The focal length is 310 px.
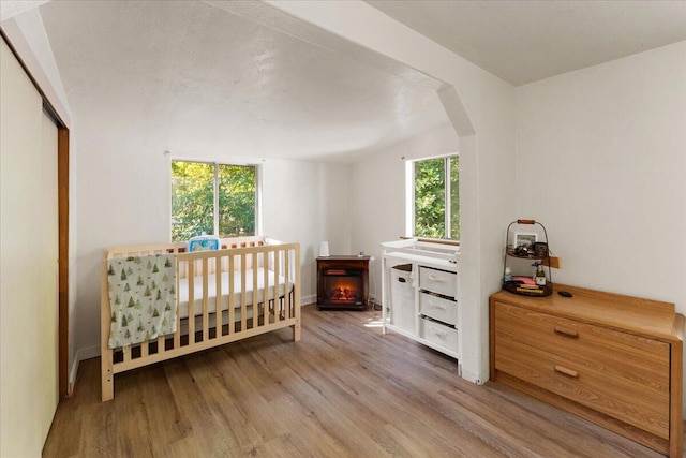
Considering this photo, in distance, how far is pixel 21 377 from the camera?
125 centimetres

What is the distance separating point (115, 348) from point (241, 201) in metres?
2.16

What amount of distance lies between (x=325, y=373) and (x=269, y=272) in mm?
1435

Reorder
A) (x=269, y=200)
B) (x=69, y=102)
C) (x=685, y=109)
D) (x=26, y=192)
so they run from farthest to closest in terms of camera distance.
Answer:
(x=269, y=200), (x=69, y=102), (x=685, y=109), (x=26, y=192)

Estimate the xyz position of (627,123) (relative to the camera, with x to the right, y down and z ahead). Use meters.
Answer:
(1.83, -0.68, 2.03)

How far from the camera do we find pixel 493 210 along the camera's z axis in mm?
2352

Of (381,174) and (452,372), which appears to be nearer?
(452,372)

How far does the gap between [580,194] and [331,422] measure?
228 centimetres

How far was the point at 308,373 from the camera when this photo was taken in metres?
2.45

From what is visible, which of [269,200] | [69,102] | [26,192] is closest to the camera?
[26,192]

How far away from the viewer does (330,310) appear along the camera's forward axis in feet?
13.1

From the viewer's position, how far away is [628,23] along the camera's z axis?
164cm

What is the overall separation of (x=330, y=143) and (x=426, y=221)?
4.75 ft

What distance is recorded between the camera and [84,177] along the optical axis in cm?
279

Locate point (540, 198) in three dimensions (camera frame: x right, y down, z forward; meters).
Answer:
(1.54, -0.23, 2.45)

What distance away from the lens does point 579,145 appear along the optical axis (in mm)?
2238

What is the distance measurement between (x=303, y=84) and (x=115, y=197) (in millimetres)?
2156

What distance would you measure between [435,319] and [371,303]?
64.2 inches

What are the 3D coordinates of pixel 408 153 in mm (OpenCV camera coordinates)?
(801, -911, 3824)

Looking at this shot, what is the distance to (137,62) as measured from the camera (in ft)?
5.55

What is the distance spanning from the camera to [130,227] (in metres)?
3.04

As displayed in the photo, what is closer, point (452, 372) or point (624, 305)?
point (624, 305)

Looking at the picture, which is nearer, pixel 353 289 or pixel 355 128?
pixel 355 128
